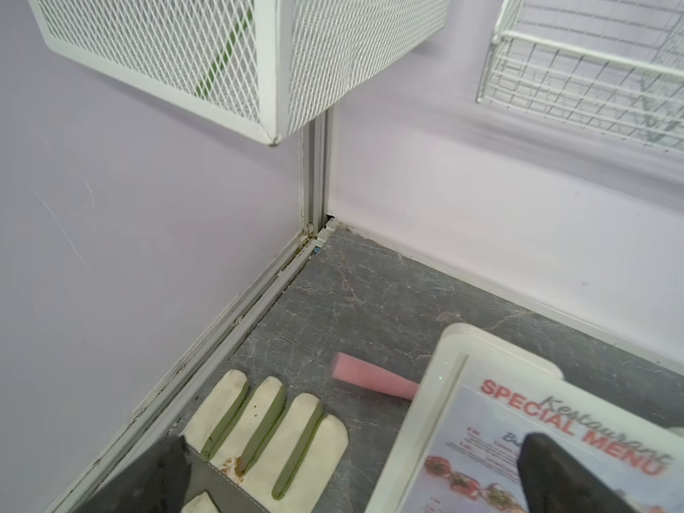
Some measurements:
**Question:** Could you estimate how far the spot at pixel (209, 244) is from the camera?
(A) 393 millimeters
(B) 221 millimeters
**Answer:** (A)

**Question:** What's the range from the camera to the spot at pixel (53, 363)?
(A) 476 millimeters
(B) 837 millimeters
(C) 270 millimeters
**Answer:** (C)

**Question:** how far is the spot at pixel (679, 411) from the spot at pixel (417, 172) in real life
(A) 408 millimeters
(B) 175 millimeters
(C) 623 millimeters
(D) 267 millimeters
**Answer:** (A)

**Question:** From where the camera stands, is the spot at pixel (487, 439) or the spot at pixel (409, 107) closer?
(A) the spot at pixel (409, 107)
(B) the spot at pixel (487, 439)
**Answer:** (B)

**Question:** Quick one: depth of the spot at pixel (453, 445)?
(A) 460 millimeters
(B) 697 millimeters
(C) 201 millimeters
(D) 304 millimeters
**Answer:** (C)

